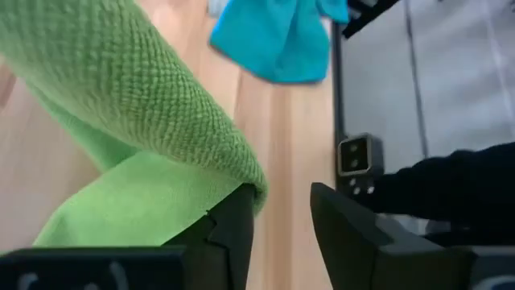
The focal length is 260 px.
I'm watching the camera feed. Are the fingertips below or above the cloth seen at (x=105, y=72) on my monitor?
below

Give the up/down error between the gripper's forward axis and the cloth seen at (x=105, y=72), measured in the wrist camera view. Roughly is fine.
up 5cm

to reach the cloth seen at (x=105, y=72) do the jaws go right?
nope

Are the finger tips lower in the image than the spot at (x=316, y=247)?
nope

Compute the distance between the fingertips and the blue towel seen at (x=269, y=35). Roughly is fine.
26cm

